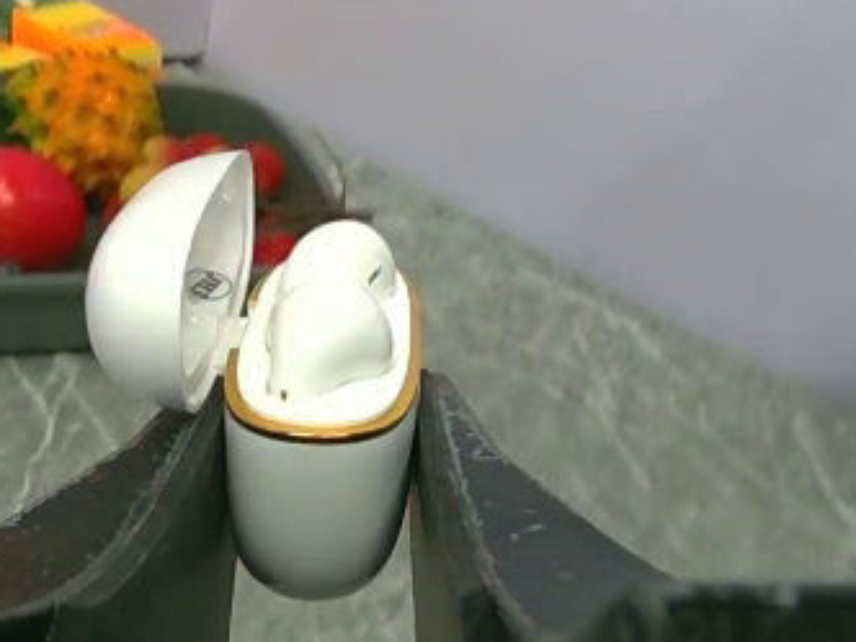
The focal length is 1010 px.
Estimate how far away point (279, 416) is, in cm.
11.3
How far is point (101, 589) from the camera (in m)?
0.072
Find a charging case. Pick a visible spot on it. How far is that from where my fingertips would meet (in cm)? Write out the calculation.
Where the fingertips would meet: at (332, 392), depth ≈ 14.9 cm
Charging case: at (315, 367), depth ≈ 11.6 cm
Ahead = object depth − fingertip depth = 11.6 − 14.9 = -3.3 cm
Right of the fingertips ≈ -0.1 cm
Down from the fingertips ≈ -0.7 cm
Straight-line distance = √(ahead² + right² + down²) = √((-3.3)² + (-0.1)² + (-0.7)²) = 3.4 cm
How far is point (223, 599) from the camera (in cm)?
12.4
